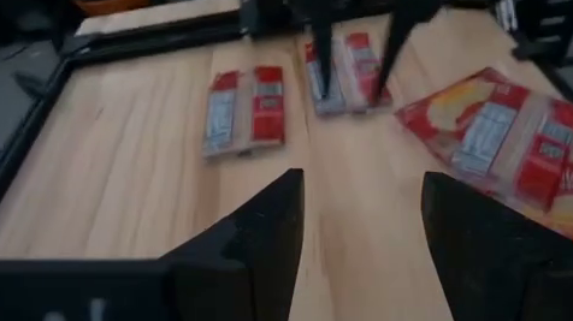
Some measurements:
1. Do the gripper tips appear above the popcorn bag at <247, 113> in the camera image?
No.
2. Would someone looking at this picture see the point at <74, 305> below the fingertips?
Yes.
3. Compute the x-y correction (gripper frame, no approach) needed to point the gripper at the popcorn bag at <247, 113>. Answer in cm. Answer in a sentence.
Shift 12.7 cm left and 11.1 cm down.
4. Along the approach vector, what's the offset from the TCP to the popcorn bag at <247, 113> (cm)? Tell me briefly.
About 39.8 cm, forward only.
